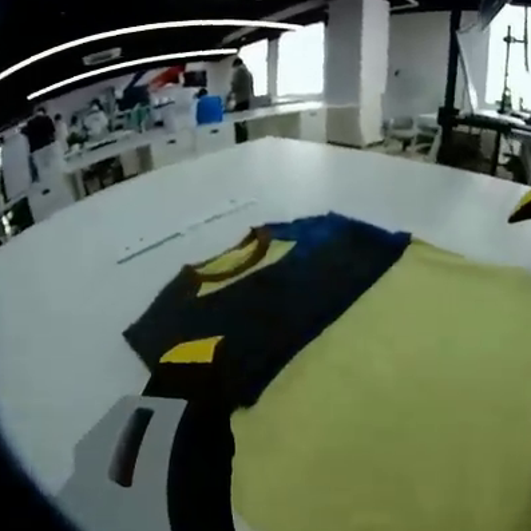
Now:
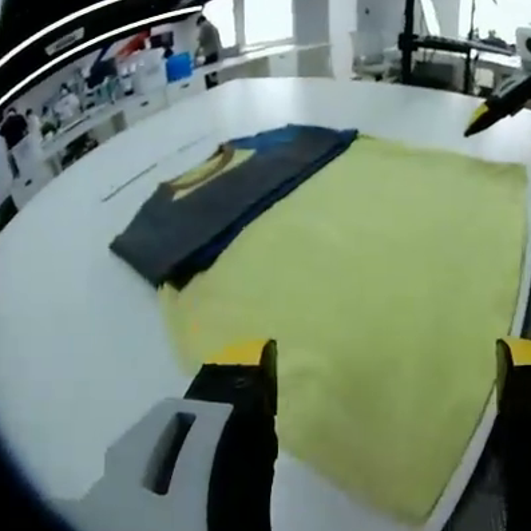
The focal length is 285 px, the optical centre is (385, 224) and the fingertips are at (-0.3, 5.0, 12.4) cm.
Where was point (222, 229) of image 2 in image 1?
[264, 359]
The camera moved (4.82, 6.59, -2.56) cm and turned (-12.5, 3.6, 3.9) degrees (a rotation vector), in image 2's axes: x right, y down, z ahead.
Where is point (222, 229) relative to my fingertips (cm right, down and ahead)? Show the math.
Same point in image 1: (264, 359)
Lens distortion: too large to triangulate
Estimated depth ≈ 23.4 cm
Right of the camera ≈ -15.1 cm
Down from the camera ≈ 0.5 cm
From the fingertips = (right, down, depth) - fingertips = (-15.1, 0.5, 23.4) - (-0.3, 5.0, 12.4) = (-14.8, -4.5, 11.0) cm
If I closed now, would that point be between the fingertips? no
